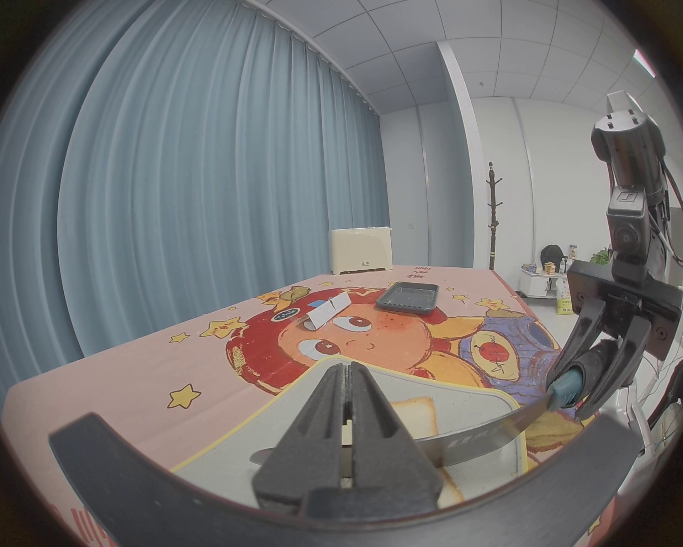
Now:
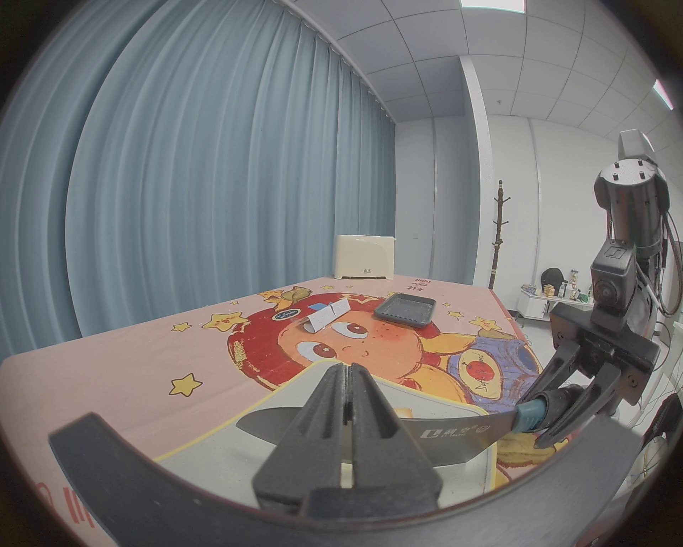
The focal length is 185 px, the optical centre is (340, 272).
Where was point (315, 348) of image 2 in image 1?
[317, 346]
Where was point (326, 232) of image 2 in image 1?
[320, 231]
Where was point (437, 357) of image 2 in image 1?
[447, 342]
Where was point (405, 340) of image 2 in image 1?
[412, 329]
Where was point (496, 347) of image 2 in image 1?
[507, 326]
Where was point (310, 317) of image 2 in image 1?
[310, 315]
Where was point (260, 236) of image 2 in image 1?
[254, 241]
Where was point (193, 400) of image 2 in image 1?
[192, 411]
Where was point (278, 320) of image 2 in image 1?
[277, 321]
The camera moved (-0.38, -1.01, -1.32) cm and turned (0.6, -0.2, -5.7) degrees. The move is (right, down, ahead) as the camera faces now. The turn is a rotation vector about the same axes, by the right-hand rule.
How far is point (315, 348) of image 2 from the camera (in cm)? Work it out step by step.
Same point in image 1: (317, 346)
Lens distortion: small
Without the rotation = (317, 346) rotated by (-0.6, 0.2, 5.7) degrees = (310, 346)
Disparity in x = 310 - 315 = -5 px, too small to triangulate
Depth: about 24.3 cm
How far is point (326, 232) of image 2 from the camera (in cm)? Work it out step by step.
Same point in image 1: (320, 231)
Lens distortion: small
Without the rotation = (320, 231) rotated by (-0.6, 0.2, 5.7) degrees = (325, 231)
Disparity in x = 325 - 326 = -1 px, too small to triangulate
Depth: about 144.8 cm
